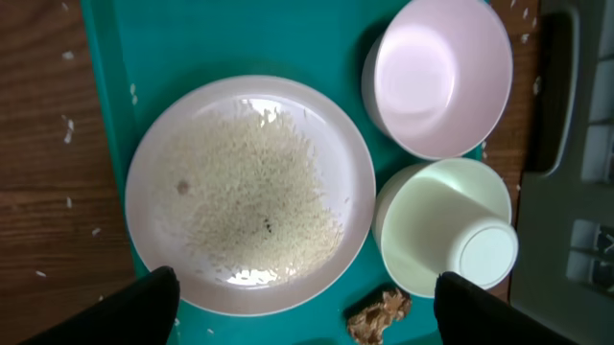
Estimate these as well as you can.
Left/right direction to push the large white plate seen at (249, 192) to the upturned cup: right.
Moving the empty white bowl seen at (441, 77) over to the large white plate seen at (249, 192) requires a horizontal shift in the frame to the left.
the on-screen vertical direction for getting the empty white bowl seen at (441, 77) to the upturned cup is down
